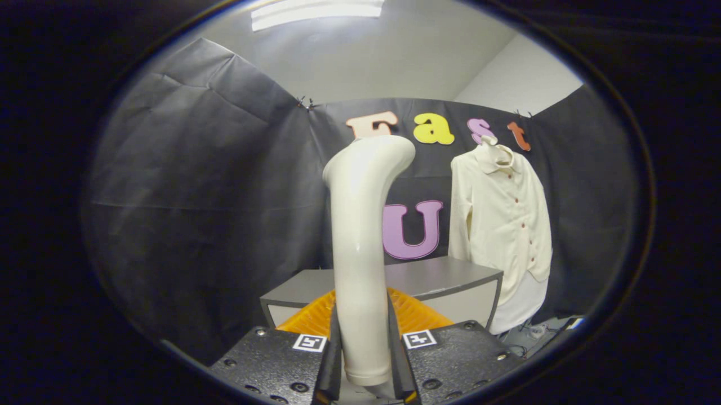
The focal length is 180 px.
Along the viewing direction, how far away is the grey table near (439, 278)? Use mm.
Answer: Close to 371mm.
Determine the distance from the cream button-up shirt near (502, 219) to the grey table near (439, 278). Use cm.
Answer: About 31.1cm apart.
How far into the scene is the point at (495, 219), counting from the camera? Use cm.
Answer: Its depth is about 46.3cm.
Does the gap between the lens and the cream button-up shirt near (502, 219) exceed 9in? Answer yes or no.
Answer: yes
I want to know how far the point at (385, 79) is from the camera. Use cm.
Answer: It's 166.3cm away.
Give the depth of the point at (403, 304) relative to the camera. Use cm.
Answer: Approximately 10.8cm.
